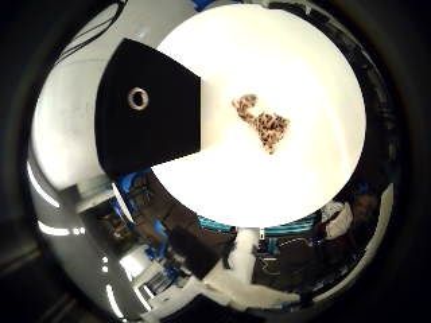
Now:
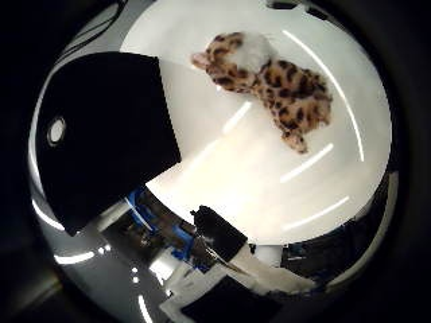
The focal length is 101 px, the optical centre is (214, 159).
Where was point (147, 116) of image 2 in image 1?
[189, 116]
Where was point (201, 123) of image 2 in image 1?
[220, 129]
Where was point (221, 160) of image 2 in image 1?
[227, 153]
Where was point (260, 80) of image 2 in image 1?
[256, 119]
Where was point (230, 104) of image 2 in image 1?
[239, 123]
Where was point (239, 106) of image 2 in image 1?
[243, 126]
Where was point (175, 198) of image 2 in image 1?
[180, 181]
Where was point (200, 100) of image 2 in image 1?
[222, 117]
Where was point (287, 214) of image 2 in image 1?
[262, 195]
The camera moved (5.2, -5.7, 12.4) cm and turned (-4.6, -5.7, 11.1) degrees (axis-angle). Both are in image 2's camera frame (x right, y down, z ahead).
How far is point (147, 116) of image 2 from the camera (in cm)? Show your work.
Same point in image 1: (189, 116)
Lens distortion: too large to triangulate
Depth by eye ≈ 15.9 cm
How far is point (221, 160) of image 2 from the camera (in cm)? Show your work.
Same point in image 1: (227, 153)
Lens distortion: small
Corrected for the turn = (227, 153) rotated by (4.6, 5.7, -11.1) degrees = (235, 141)
Shift in y = 141 − 160 = -19 px
Pixels from centre = 141 − 159 = -18 px
Depth = (focal length × move down − pixels from centre × move ahead) ÷ shift = (101 × (-5.7) − (-18) × 12.4) ÷ (-19) = (-575.7 − (-223.2)) ÷ (-19) = -352.5 ÷ (-19) = 18.6 cm
